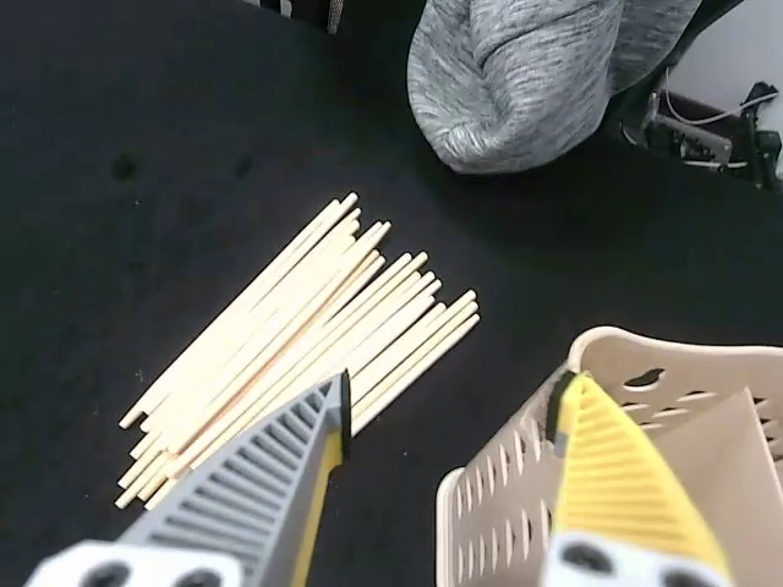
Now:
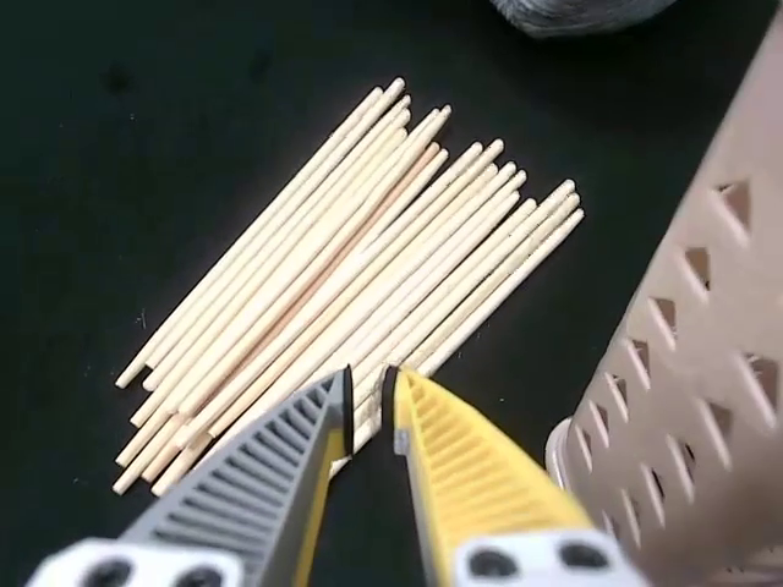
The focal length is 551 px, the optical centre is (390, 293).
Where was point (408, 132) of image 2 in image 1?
[356, 239]
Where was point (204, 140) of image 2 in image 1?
[196, 228]
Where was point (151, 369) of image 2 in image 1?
[147, 415]
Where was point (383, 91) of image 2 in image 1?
[340, 202]
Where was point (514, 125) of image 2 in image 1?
[437, 239]
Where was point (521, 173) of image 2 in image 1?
[437, 281]
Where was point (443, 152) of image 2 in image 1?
[381, 258]
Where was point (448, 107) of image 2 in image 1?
[388, 222]
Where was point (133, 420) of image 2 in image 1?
[132, 453]
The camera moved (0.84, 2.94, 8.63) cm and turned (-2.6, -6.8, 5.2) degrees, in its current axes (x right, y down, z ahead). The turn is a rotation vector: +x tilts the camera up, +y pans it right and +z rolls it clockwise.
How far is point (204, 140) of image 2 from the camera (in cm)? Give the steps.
Match in image 1: (196, 228)
Lens distortion: small
Corrected for the turn = (196, 228) rotated by (2.6, 6.8, -5.2) degrees = (260, 220)
Parallax in y = 220 - 140 = 80 px
Pixels from centre = 220 - 293 = -73 px
Depth = (focal length * move down - pixels from centre * move ahead) / parallax = (551 * 2.94 - (-73) * 8.63) / 80 = (1619.94 - (-629.99)) / 80 = 2249.93 / 80 = 28.1 cm
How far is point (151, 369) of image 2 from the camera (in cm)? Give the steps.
Match in image 1: (147, 415)
Lens distortion: small
Corrected for the turn = (147, 415) rotated by (2.6, 6.8, -5.2) degrees = (233, 402)
Parallax in x = 233 - 151 = 82 px
Pixels from centre = 233 - 390 = -157 px
Depth = (focal length * move right - pixels from centre * move ahead) / parallax = (551 * 0.84 - (-157) * 8.63) / 82 = (462.84 - (-1354.91)) / 82 = 1817.75 / 82 = 22.2 cm
